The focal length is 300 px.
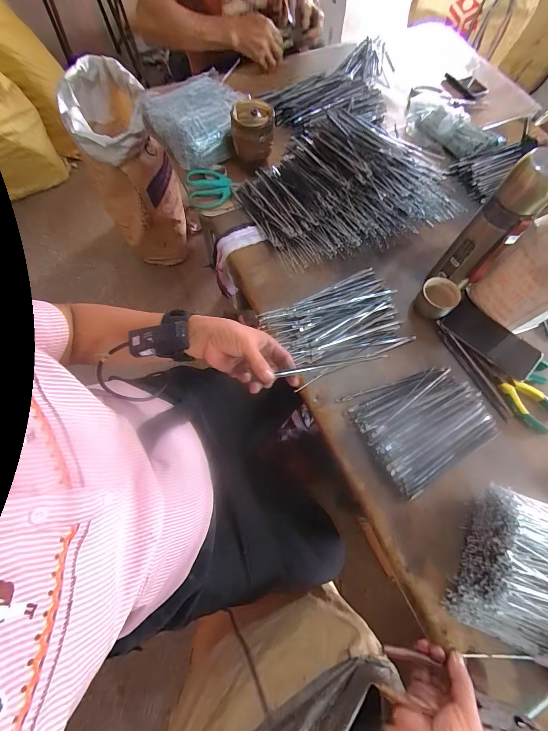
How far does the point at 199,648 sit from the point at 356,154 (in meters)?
1.054

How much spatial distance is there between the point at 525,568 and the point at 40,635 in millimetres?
456

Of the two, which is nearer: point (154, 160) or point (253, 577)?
point (253, 577)

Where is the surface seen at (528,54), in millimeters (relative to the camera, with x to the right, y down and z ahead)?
(1372, -1670, 1619)

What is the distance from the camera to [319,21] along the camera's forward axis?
70.8cm

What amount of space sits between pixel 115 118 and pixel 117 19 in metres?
0.951

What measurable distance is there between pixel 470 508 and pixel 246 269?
20.77 inches

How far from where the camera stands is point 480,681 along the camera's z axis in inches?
13.18

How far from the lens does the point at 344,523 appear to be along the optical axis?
32.35 inches

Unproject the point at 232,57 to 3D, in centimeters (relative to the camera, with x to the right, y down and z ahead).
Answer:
(-9.8, -72.2, 70.5)

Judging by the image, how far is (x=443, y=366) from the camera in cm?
51.3

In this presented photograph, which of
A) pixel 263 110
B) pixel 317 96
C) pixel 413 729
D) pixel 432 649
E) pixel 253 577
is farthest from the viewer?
pixel 317 96

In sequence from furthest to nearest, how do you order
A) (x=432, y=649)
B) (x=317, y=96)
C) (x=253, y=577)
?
(x=317, y=96) > (x=253, y=577) > (x=432, y=649)

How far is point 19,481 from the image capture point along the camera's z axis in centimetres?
21.1

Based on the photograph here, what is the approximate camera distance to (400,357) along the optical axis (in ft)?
1.687

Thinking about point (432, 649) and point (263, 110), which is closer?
point (432, 649)

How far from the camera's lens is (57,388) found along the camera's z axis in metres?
0.261

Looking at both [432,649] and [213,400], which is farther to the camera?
[213,400]

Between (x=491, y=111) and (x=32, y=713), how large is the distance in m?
1.285

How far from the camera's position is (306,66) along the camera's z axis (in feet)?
2.712

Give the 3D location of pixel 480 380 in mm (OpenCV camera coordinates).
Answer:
(350, 26, 512)

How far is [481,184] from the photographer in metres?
0.643

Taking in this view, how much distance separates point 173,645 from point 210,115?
132.2cm
